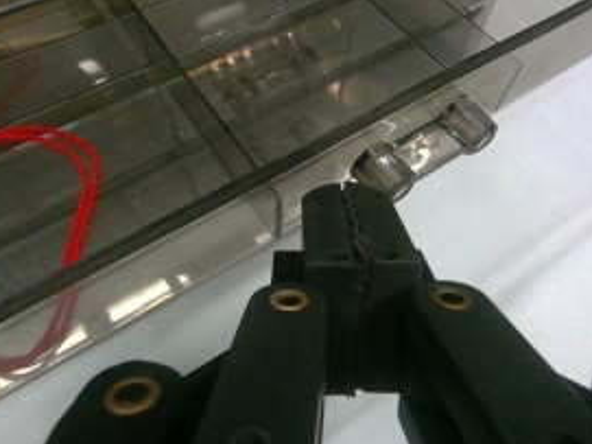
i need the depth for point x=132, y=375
Around 6.3 cm.
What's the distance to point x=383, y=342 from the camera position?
Approximately 8.0 cm.
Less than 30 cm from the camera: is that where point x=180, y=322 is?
Yes.
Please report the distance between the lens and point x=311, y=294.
Roughly 7.4 cm.
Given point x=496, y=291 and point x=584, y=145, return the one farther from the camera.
Point x=584, y=145 is more distant.
